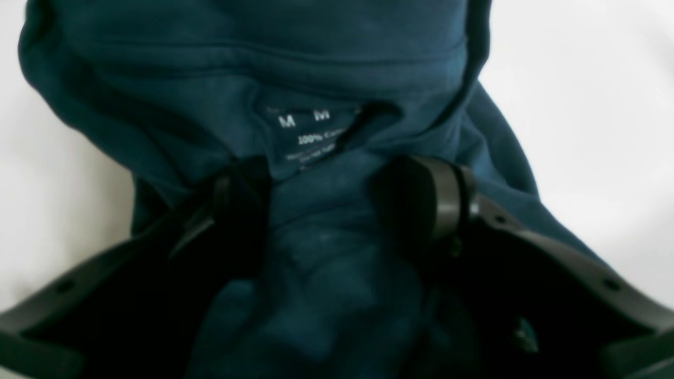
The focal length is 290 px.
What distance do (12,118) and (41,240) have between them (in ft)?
0.172

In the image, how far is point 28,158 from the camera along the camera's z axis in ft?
0.348

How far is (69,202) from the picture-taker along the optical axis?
10.4 cm

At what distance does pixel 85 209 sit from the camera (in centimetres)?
10.4

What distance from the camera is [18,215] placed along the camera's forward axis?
10.2 centimetres

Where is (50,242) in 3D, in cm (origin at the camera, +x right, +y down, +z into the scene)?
(-10.5, 1.8, 10.1)

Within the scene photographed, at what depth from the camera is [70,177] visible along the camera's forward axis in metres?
0.105

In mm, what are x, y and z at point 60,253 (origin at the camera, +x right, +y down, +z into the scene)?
(-101, 22, 101)

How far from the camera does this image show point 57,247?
101 millimetres

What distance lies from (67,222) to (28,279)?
0.023 meters

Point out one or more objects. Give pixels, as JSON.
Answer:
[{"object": "T-shirt", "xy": [337, 63]}, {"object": "neck label", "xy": [310, 131]}]

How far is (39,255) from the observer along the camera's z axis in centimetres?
10.0

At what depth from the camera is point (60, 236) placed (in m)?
0.102
